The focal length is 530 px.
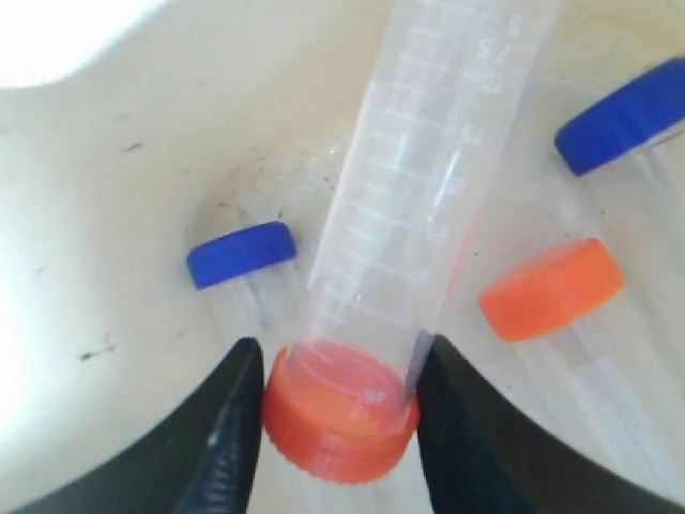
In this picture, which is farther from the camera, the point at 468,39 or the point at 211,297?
the point at 211,297

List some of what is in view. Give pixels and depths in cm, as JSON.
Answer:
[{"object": "orange-capped tube", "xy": [417, 193], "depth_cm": 12.0}, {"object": "orange cap", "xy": [340, 421], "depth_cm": 10.1}]

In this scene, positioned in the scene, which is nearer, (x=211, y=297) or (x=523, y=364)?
(x=523, y=364)

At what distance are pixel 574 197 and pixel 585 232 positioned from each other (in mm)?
10

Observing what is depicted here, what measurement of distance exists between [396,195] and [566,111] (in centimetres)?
5.9

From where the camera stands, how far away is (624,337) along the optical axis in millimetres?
144

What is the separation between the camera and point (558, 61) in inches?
5.65

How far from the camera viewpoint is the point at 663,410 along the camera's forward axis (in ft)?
0.465

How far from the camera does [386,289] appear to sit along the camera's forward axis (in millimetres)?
124

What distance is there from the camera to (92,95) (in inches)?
4.12

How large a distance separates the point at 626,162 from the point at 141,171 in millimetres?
127

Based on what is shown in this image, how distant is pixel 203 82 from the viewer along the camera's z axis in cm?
11.9

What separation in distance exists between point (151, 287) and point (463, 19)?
0.370ft

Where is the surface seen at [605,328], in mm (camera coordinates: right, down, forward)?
(72, 26, 145)

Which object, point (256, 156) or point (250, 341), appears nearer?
point (250, 341)

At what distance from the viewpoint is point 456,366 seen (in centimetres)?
10.1

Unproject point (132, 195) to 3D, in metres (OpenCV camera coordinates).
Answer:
(-0.056, -0.010, 0.142)

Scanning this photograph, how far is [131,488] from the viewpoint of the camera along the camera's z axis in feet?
0.210
